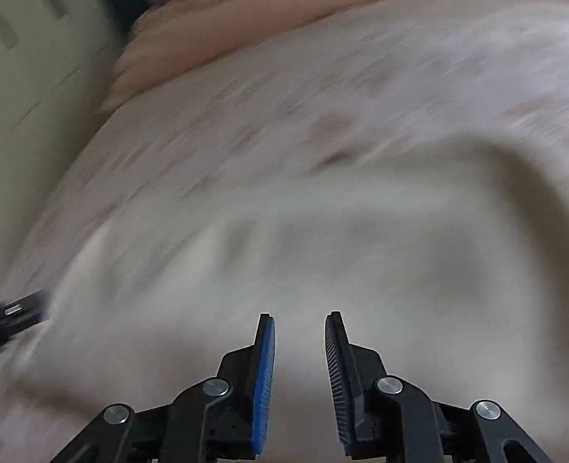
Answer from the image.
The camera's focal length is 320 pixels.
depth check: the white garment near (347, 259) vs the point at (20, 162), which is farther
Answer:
point at (20, 162)
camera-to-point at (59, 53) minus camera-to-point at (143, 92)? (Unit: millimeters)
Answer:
374
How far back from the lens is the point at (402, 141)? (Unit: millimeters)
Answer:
272
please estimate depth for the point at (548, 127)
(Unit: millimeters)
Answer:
214
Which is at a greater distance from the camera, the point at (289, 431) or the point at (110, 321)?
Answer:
point at (110, 321)
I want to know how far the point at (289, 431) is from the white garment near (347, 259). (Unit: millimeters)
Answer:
105
